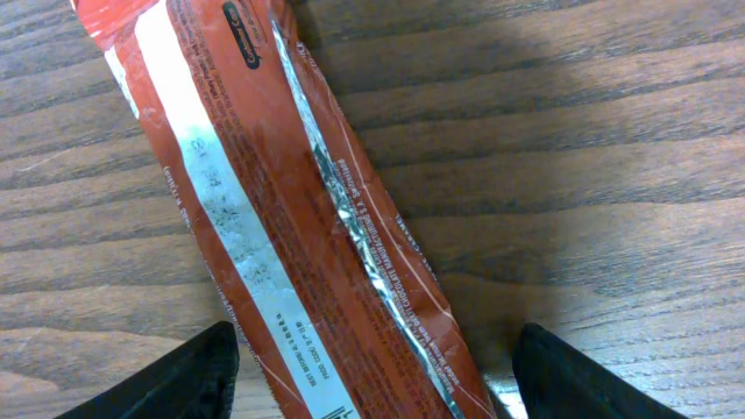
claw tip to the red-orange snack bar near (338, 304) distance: 0.8 in.
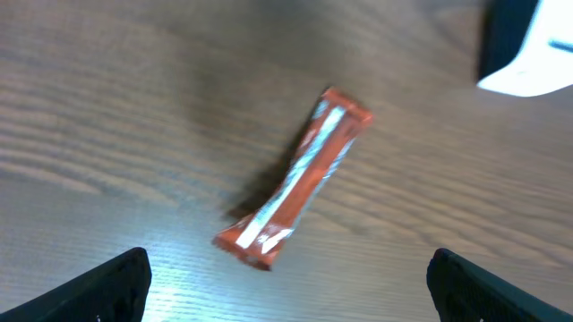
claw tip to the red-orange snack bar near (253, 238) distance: 5.4 in.
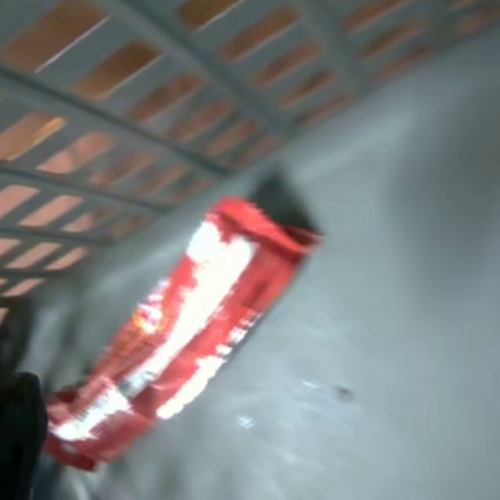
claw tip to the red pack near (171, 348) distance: 5.7 in.
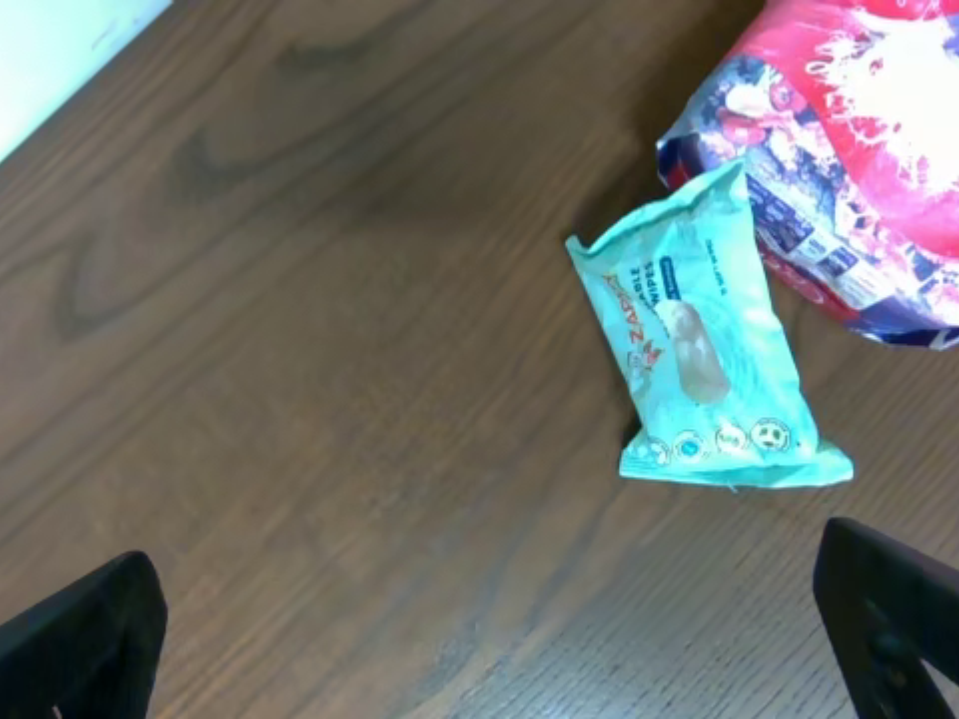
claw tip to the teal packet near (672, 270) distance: 7.4 in.
